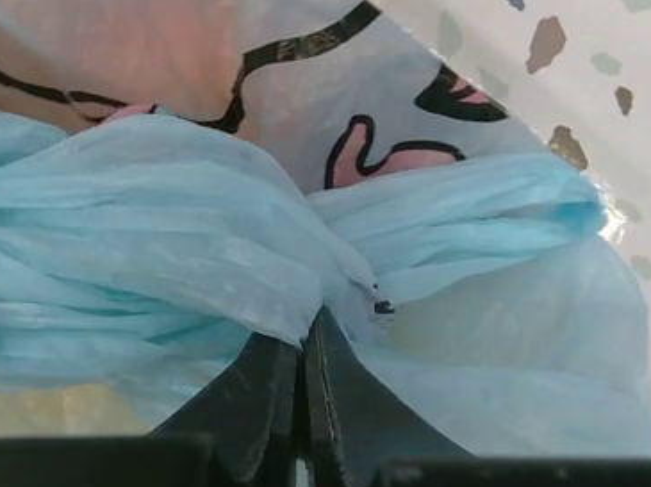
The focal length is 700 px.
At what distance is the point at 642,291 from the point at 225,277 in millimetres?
200

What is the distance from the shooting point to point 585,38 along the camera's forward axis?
0.253 meters

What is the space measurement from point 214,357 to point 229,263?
2.1 centimetres

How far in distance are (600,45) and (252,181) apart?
0.576 ft

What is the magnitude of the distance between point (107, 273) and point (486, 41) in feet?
0.584

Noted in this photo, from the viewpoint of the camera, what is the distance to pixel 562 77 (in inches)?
10.05

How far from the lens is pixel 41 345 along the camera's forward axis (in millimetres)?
128

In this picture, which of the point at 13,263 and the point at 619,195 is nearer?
the point at 13,263

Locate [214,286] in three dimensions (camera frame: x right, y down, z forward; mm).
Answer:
(-20, 8, 125)

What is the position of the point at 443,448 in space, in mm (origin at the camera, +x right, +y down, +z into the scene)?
(13, 23, 80)

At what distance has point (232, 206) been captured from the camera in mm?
130

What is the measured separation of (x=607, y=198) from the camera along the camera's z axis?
0.263 meters

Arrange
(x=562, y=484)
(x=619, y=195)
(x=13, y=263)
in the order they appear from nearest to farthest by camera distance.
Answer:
(x=562, y=484), (x=13, y=263), (x=619, y=195)

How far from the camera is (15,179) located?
0.415 feet

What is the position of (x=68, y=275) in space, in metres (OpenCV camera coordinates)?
(-0.047, 0.006, 0.126)

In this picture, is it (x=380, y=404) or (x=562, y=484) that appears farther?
(x=380, y=404)

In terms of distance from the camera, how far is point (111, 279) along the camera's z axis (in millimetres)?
126

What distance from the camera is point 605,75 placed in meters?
0.255

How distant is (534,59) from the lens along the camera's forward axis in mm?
254

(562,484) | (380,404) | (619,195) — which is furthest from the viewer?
(619,195)

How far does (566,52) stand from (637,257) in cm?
8.2

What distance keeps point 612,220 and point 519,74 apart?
0.065 meters

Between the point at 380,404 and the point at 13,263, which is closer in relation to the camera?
the point at 380,404
